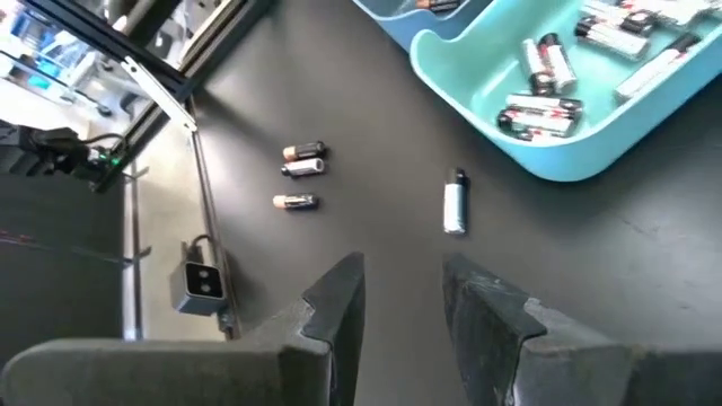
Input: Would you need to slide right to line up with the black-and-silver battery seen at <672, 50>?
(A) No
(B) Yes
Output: B
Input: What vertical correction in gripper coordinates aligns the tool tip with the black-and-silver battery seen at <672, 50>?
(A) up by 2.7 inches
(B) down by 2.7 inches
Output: A
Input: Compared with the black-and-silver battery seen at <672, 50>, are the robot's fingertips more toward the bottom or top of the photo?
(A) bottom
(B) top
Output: A
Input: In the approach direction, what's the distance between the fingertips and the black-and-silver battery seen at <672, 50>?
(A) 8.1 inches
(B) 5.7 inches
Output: B
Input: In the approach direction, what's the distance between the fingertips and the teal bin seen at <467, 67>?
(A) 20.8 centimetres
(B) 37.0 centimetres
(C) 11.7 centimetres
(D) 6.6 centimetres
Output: A
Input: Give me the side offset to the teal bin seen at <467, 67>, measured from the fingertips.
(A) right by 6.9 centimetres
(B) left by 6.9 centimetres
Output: A
